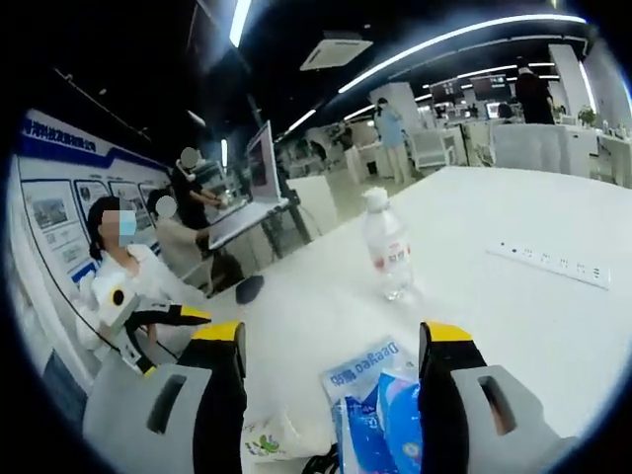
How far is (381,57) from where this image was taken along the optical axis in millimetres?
2910

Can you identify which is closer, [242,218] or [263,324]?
[263,324]

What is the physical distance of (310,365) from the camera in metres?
0.25

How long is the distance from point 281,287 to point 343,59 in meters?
3.70

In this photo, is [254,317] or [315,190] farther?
[315,190]

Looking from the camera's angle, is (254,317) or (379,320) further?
(254,317)

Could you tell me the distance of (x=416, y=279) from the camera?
0.34 m

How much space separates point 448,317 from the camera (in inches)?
9.34

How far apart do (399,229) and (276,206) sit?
0.39m

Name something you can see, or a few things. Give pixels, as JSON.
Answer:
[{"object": "power strip", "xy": [549, 262]}]

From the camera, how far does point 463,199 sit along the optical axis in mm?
528

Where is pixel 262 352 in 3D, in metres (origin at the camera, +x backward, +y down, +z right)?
(-0.296, 0.204, -0.110)

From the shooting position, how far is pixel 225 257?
162.9cm

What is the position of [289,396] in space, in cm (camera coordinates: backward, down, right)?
(-20.7, 21.8, -5.0)

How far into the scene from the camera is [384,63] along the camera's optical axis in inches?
120.48

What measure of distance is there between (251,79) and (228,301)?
369.3cm

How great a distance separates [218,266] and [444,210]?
159.6cm

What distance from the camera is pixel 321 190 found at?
2104mm
